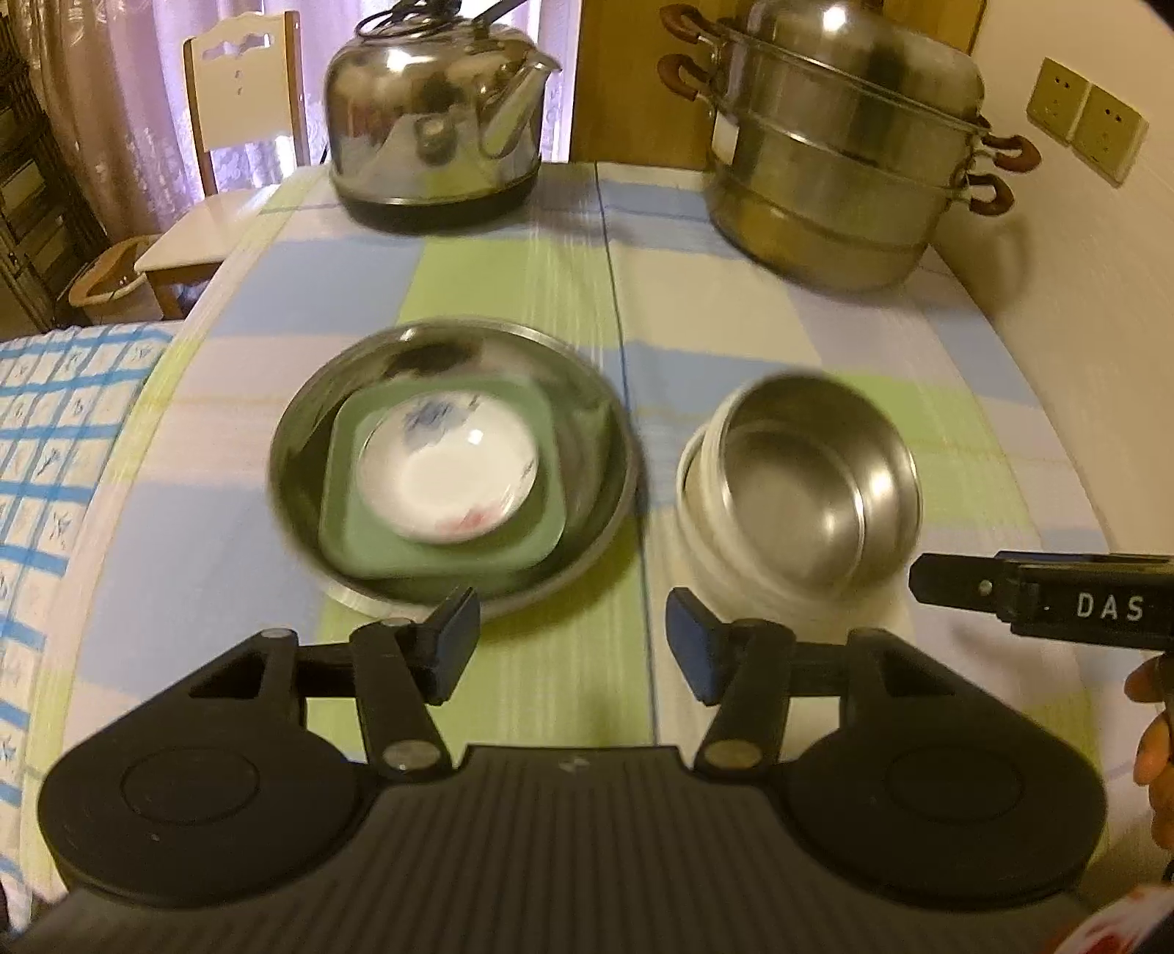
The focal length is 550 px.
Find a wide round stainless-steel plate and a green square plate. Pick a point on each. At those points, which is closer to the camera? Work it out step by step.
Wide round stainless-steel plate: pixel (593, 432), depth ≈ 32.6 cm
Green square plate: pixel (360, 544), depth ≈ 28.6 cm
Compare the depths: 28.6 < 32.6
Closer: green square plate
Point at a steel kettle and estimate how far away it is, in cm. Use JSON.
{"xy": [434, 97], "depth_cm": 38.0}
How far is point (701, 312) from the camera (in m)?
0.436
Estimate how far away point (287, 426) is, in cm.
29.5
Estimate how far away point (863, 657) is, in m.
0.082
